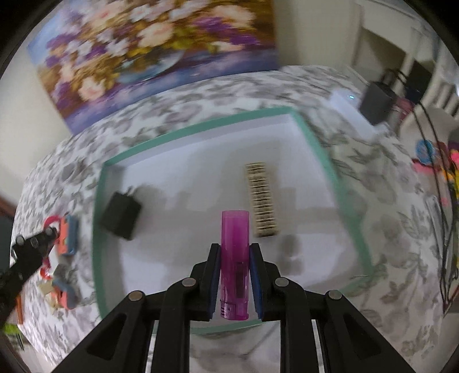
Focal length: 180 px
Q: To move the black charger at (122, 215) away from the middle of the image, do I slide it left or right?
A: left
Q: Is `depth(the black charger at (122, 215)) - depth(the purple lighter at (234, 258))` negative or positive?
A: positive
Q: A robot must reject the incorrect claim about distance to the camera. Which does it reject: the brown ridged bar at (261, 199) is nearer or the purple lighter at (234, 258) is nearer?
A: the brown ridged bar is nearer
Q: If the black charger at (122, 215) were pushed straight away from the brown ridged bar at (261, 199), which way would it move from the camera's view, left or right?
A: left
